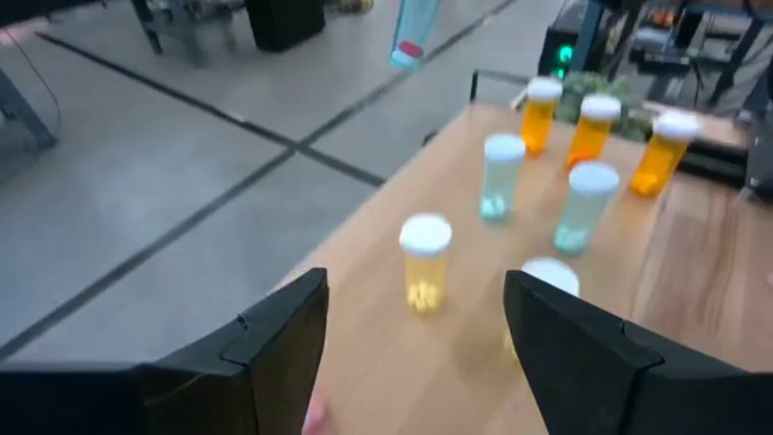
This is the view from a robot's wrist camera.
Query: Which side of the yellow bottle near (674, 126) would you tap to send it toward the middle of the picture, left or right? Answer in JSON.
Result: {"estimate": "right"}
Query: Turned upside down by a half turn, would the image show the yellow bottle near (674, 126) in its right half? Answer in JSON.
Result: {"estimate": "no"}
